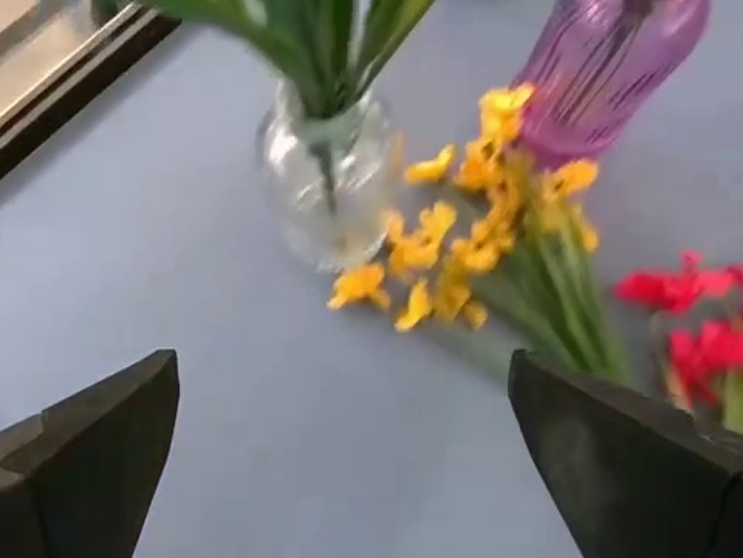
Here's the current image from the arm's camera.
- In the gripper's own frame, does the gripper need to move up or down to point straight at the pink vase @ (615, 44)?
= up
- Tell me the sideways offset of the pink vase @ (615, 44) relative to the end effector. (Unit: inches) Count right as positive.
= 4.8
